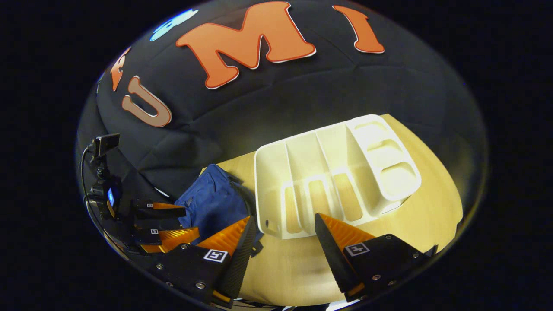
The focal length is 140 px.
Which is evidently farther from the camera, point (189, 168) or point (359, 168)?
point (189, 168)

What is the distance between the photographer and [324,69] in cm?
33.6

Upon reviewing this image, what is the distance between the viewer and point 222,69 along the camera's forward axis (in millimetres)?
304

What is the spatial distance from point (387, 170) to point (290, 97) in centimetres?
37.5

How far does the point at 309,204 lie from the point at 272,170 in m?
0.163

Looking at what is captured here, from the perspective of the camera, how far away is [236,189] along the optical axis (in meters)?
0.394

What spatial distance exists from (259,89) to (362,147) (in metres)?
0.348

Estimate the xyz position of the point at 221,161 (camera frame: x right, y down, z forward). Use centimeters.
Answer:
(-27.3, 1.6, 64.8)

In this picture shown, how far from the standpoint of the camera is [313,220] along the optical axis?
356 mm

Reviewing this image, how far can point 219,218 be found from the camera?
0.341 m

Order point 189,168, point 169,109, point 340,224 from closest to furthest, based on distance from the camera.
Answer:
point 340,224 < point 169,109 < point 189,168

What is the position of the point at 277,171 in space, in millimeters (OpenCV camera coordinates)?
(2, 42, 418)

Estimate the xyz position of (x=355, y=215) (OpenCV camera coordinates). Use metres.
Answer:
(0.208, 0.171, 0.298)

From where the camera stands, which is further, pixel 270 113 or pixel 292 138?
pixel 270 113

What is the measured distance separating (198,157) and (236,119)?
27.8 cm

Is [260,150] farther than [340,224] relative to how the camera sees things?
Yes

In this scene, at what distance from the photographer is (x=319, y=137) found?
332 mm

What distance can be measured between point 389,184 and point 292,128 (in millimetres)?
416

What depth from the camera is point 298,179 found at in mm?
430

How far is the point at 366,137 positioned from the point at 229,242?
0.324 metres

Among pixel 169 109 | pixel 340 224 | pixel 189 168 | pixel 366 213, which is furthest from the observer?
pixel 189 168

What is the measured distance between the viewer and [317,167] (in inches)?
16.18

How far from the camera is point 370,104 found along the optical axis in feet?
1.458
